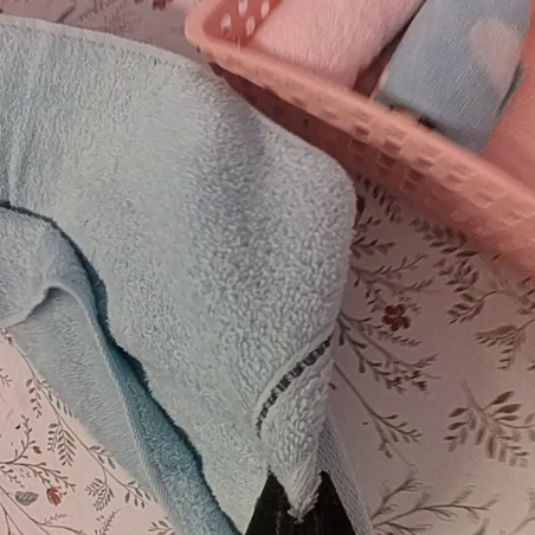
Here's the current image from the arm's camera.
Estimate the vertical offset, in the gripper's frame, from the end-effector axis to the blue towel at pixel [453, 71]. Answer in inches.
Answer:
up 4.2 in
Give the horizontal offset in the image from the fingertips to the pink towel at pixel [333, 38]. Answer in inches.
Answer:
right 0.7 in
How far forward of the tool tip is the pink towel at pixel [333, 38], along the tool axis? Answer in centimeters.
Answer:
about 13.3 cm
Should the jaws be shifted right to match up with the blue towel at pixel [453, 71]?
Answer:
yes
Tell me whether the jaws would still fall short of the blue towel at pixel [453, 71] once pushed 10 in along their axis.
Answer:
no
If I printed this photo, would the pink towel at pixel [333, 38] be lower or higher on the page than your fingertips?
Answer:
higher
